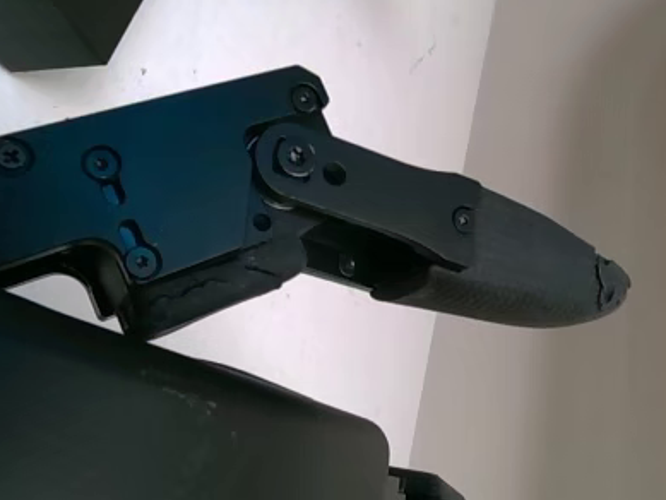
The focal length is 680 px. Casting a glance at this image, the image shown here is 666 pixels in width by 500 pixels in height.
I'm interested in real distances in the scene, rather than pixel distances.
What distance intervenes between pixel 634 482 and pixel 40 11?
25.20 inches

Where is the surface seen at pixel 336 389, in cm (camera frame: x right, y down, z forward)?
(0.3, 10.3, 49.6)

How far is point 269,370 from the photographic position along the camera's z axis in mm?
397

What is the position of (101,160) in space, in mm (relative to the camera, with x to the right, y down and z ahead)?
(-27, -10, 79)

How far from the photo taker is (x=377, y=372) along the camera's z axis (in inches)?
22.77

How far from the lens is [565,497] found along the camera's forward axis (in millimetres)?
641

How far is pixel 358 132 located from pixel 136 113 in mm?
426

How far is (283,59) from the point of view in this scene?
38.4cm

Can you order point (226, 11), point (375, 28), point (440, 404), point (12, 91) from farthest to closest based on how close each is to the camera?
point (440, 404) > point (375, 28) > point (226, 11) > point (12, 91)

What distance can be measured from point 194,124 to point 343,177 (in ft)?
0.069

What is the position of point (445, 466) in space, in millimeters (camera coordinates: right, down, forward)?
(117, 223, 690)

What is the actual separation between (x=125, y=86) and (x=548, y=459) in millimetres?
566

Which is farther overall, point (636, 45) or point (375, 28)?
point (636, 45)

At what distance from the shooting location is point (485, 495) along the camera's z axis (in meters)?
0.666

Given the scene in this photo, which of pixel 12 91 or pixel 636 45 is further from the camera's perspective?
pixel 636 45

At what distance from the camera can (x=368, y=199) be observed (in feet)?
0.305

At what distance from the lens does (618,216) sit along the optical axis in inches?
29.56

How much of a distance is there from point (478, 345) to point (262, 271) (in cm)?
67.7

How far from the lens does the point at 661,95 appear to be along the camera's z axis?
0.797 meters

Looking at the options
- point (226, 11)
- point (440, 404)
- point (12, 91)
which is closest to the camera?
point (12, 91)

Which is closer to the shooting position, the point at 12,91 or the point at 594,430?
the point at 12,91

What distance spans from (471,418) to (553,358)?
0.107 meters

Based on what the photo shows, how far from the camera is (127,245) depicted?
0.258 feet
